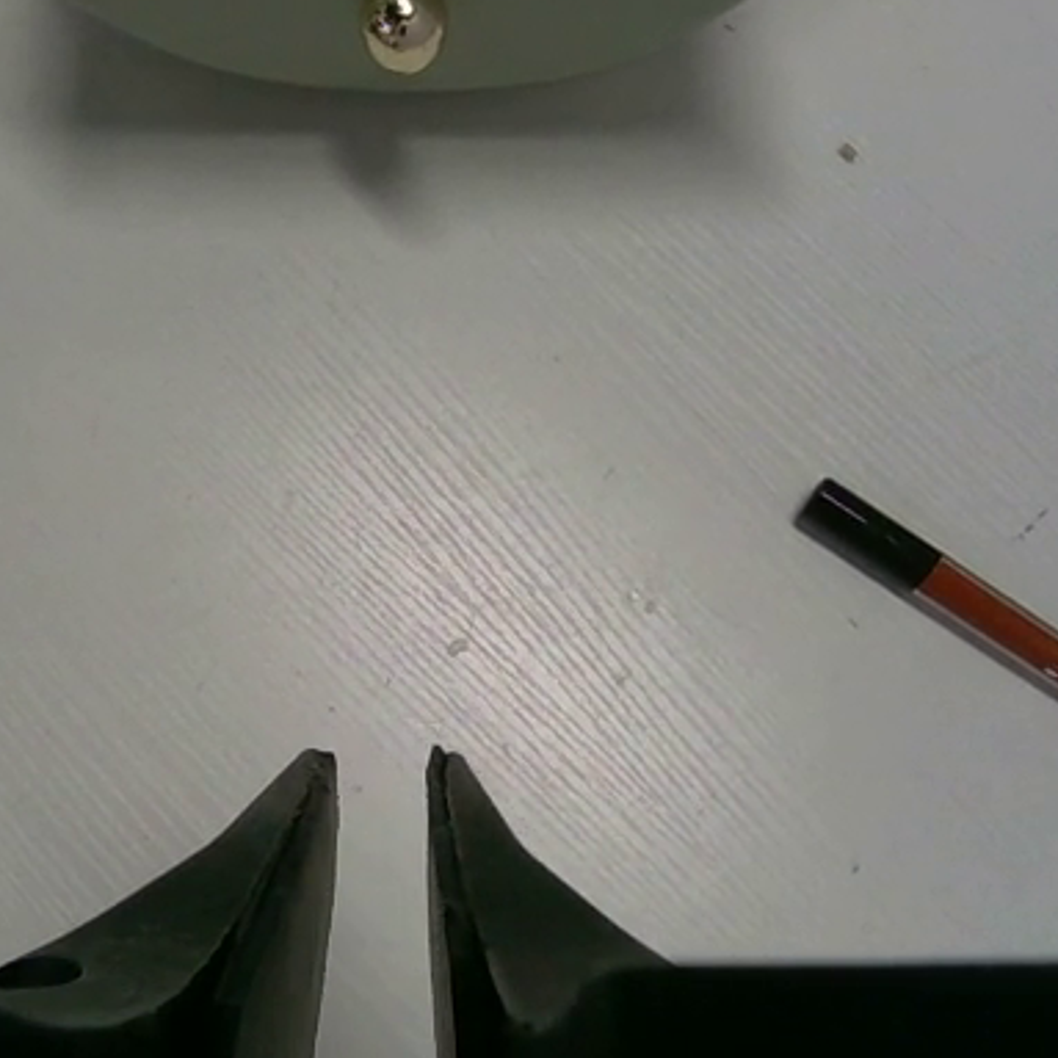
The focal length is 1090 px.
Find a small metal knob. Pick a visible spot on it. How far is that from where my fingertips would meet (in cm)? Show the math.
Where the fingertips would meet: pixel (380, 778), depth ≈ 14.9 cm
Small metal knob: pixel (415, 34), depth ≈ 27.1 cm
Forward = object depth - fingertip depth = 27.1 - 14.9 = 12.2 cm
Right of the fingertips ≈ 0.4 cm
Down from the fingertips ≈ -17.4 cm
Total distance = √(forward² + right² + down²) = √(12.2² + 0.4² + (-17.4)²) = 21.3 cm
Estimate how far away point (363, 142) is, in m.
0.333
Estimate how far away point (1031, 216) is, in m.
0.328
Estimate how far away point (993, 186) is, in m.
0.330
